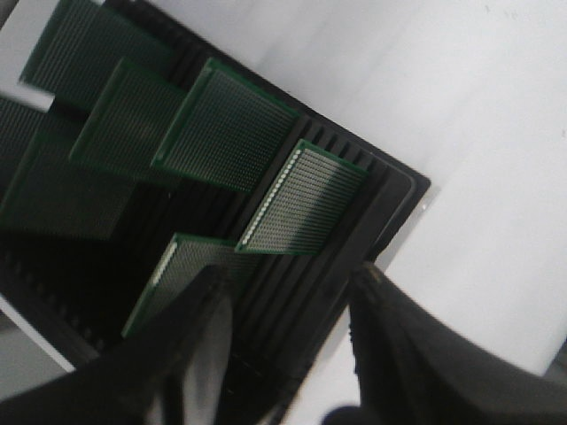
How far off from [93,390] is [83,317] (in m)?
0.190

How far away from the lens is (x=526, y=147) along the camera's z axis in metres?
0.267

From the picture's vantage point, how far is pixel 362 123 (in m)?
0.296

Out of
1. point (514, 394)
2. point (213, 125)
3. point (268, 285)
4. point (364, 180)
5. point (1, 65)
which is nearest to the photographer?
point (514, 394)

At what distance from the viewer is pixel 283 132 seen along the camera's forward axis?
0.265 metres

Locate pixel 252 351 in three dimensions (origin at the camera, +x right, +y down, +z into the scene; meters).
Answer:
(-0.020, 0.101, 0.278)

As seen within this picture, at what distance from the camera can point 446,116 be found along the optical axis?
0.925 ft

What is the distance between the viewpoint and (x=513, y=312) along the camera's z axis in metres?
0.258

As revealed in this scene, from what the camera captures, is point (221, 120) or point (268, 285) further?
point (268, 285)

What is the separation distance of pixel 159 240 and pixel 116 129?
8.8 cm

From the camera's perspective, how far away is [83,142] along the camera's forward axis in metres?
0.237

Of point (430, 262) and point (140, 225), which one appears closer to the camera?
point (430, 262)

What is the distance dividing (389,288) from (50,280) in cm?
21.6

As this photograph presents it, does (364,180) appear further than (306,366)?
No

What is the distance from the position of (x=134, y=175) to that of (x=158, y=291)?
3.20 inches

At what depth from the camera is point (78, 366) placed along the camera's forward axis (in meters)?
0.224

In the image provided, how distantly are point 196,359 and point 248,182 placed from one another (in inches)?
7.55

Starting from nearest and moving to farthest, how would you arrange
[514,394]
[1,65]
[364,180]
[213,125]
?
[514,394]
[213,125]
[364,180]
[1,65]

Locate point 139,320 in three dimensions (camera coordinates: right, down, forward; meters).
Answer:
(-0.075, 0.067, 0.227)

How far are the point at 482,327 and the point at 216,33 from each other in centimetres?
27.5

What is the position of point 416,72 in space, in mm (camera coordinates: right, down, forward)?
(88, -81, 291)

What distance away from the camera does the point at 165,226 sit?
0.300m

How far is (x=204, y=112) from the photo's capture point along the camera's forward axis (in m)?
0.223
